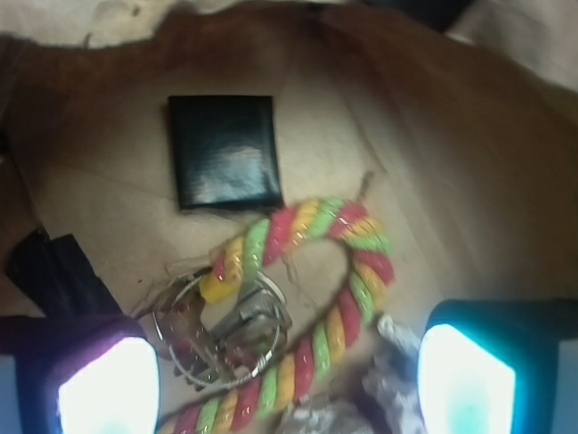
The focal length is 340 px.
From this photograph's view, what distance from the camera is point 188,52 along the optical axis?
5.93 inches

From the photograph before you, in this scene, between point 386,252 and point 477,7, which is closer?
point 477,7

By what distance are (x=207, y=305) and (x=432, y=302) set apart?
109 millimetres

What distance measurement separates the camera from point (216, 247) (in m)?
0.15

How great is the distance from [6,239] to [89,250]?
0.04 metres

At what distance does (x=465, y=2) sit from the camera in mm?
77

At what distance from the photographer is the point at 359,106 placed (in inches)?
6.39

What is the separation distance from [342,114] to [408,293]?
92mm

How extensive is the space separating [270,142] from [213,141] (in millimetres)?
23

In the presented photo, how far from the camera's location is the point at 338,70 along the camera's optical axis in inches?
6.35

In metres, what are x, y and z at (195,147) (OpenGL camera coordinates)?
(-0.037, 0.027, -0.129)

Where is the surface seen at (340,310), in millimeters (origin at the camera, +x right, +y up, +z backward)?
(24, -43, -154)

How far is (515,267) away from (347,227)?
0.08 m

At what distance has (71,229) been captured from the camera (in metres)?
0.14

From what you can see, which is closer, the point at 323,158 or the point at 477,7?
the point at 477,7

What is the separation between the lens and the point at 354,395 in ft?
0.49

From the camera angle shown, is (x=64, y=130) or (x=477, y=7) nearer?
(x=477, y=7)

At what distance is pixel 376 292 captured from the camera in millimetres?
155

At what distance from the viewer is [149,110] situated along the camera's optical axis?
14.6 cm

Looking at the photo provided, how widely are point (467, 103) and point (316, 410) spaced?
0.14 metres

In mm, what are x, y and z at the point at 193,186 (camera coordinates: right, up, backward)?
(-37, 12, -129)
